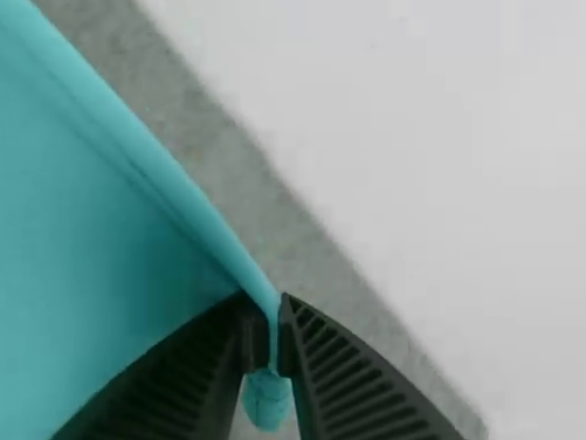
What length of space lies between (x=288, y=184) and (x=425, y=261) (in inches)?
5.61

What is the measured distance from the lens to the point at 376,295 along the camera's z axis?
0.519 metres

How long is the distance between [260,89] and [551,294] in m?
0.296

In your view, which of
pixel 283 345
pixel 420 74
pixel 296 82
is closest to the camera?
pixel 283 345

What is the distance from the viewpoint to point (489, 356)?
20.31 inches

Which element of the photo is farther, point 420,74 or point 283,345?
point 420,74

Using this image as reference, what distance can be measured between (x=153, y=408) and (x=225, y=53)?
36.6 cm

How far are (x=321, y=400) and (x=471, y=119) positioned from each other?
1.056 feet

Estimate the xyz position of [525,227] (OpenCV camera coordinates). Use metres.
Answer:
(0.182, 0.006, 0.409)

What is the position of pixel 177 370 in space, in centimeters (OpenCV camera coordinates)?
(-2.1, 2.8, 9.9)

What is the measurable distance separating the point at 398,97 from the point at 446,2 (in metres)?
0.076

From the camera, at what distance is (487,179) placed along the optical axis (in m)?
0.397

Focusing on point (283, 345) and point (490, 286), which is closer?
point (283, 345)

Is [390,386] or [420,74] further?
[420,74]

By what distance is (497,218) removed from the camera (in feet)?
1.360

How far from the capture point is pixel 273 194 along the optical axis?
446 millimetres

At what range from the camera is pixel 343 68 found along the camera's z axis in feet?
1.277

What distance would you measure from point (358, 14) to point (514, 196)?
0.582ft

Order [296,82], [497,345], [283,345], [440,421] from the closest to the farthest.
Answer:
[440,421] → [283,345] → [296,82] → [497,345]

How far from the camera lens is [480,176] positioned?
0.397m

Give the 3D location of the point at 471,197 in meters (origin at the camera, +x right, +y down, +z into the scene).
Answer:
(0.142, -0.018, 0.413)

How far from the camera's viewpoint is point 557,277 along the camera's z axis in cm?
42.5

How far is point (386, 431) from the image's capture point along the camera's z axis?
0.085 metres
